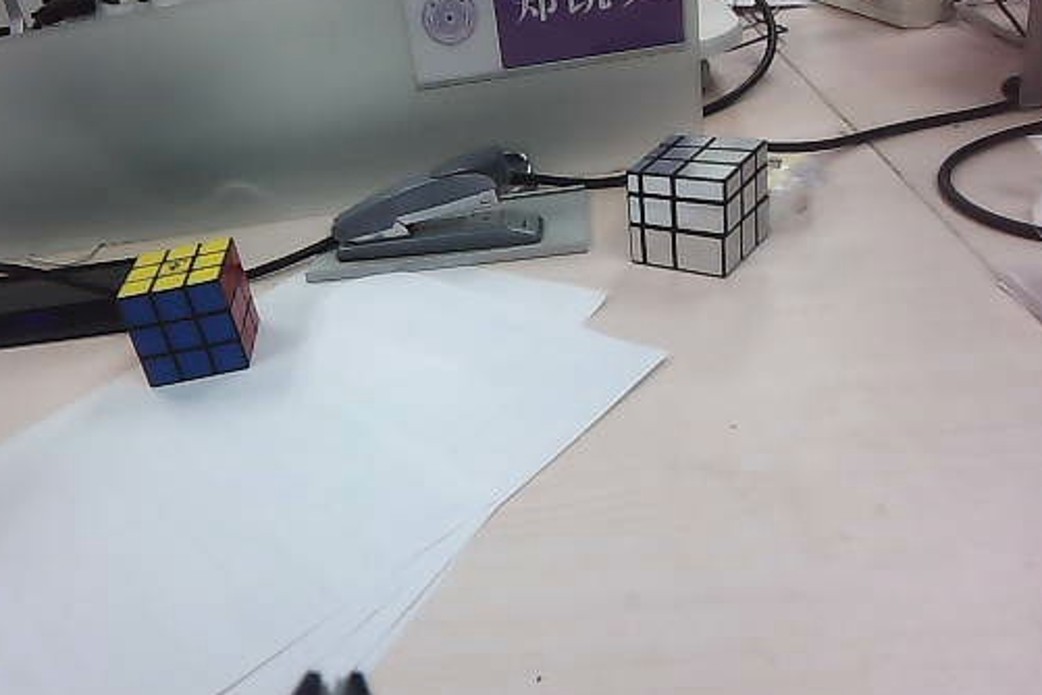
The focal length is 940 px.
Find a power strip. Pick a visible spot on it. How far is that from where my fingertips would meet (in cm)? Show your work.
Where the fingertips would meet: at (331, 686), depth ≈ 9.6 cm
Power strip: at (922, 3), depth ≈ 80.7 cm
Forward = object depth − fingertip depth = 80.7 − 9.6 = 71.1 cm
Right of the fingertips ≈ 43.5 cm
Down from the fingertips ≈ -30.4 cm
Distance = √(forward² + right² + down²) = √(71.1² + 43.5² + (-30.4)²) = 88.7 cm
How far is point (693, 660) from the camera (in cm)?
30.7
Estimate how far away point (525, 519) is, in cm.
37.8
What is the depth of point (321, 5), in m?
0.623
